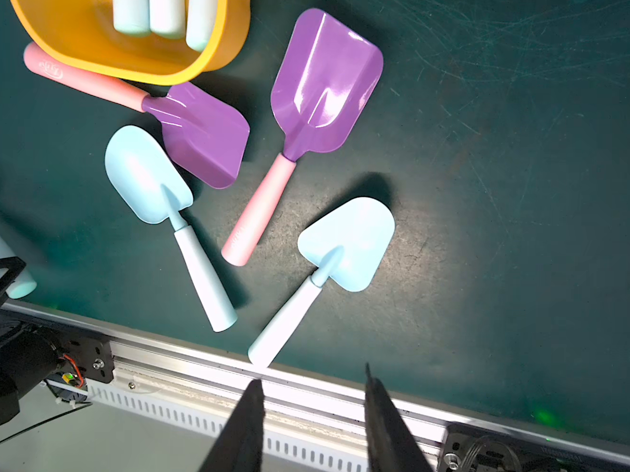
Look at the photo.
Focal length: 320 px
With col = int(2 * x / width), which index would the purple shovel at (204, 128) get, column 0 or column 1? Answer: Column 0.
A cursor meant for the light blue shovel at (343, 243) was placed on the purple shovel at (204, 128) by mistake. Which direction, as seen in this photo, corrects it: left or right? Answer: Right.
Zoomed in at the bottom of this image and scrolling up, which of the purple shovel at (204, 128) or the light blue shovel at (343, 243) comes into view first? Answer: The light blue shovel.
